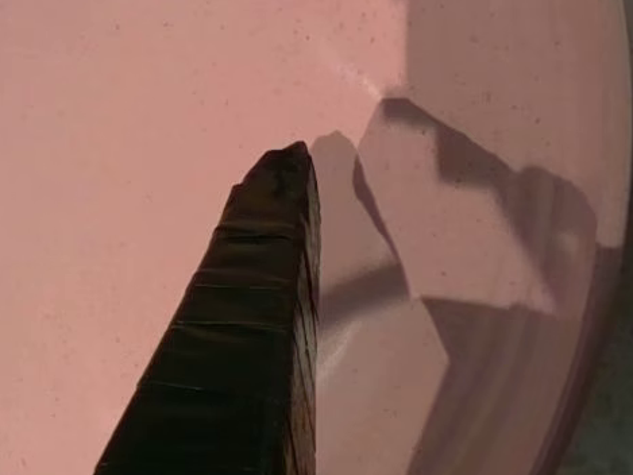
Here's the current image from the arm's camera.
The z-distance from the camera to the spot at pixel (161,263) is 7.1 in.
From the viewpoint of this photo, the pink plate near (97,161) is 7.4 in away.
The vector from the spot at pixel (161,263) to the pink plate near (97,161) has a length of 1.1 in.
distance from the spot at pixel (78,142) to the spot at pixel (51,410) is roughly 2.3 in
